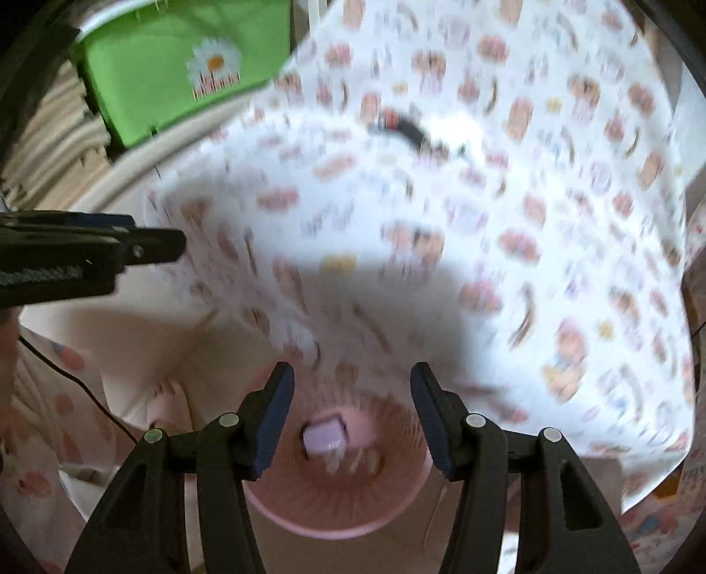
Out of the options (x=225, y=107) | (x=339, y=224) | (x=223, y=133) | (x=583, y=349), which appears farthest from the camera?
(x=225, y=107)

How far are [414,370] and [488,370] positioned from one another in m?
0.04

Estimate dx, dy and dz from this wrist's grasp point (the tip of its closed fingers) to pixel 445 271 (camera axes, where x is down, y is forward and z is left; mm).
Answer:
(-50, 7, -47)

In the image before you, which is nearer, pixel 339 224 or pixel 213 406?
pixel 339 224

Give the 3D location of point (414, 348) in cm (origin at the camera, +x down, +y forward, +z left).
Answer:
(2.5, 13.2, -3.1)

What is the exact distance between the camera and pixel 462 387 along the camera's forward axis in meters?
0.13

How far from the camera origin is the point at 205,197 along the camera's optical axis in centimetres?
19.0

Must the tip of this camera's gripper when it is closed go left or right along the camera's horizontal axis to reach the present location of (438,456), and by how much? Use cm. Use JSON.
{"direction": "right", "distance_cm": 2.5}

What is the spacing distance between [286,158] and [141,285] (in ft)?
1.21

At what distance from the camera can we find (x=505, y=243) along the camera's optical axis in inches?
5.90

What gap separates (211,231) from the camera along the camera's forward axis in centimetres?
17.5

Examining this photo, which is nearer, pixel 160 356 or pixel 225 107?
pixel 225 107

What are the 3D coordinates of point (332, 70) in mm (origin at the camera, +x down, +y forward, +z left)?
(-255, 225, 23)

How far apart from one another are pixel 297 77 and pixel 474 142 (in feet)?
0.71

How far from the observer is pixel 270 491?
0.868 feet

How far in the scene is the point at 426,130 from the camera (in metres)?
0.24

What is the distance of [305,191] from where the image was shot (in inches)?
7.27

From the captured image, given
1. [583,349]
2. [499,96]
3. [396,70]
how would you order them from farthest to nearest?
[396,70] → [499,96] → [583,349]

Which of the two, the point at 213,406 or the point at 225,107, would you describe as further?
the point at 213,406

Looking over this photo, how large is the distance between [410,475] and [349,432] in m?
0.20

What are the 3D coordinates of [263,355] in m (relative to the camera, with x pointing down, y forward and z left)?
(0.124, 0.553, 0.193)

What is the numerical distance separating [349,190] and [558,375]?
0.17 meters

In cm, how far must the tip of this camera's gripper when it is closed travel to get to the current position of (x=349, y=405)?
38.7

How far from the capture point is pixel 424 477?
241mm

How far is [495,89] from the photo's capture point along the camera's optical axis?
0.18 m

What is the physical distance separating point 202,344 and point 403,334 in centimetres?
58.9

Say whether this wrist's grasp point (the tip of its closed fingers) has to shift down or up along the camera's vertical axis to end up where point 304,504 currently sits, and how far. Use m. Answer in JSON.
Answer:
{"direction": "down", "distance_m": 0.240}
